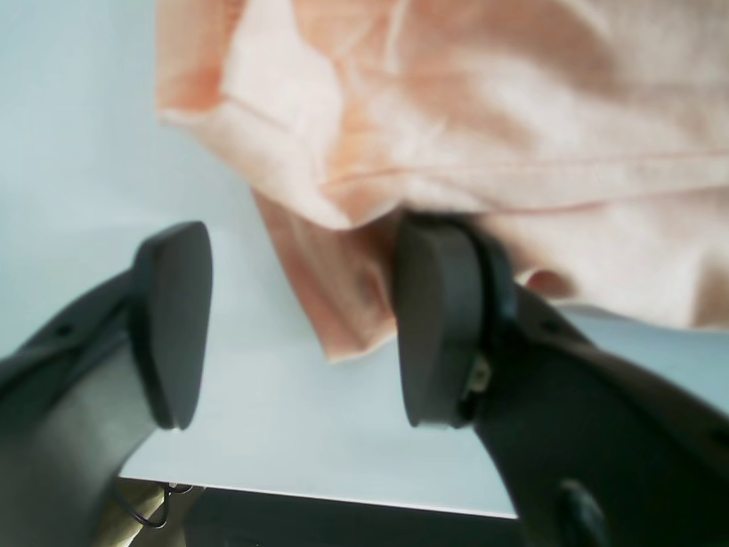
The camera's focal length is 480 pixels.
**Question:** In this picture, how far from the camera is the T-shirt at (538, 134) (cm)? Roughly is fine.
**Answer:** 10

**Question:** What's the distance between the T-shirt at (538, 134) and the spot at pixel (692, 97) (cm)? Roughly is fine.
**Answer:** 3

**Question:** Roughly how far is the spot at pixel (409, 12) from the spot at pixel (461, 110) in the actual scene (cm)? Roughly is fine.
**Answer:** 2

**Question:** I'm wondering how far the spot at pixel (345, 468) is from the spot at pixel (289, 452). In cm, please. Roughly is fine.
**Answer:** 2

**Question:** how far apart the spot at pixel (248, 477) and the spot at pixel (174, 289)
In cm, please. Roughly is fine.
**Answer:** 9

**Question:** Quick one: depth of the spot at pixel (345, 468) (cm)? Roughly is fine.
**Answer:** 14

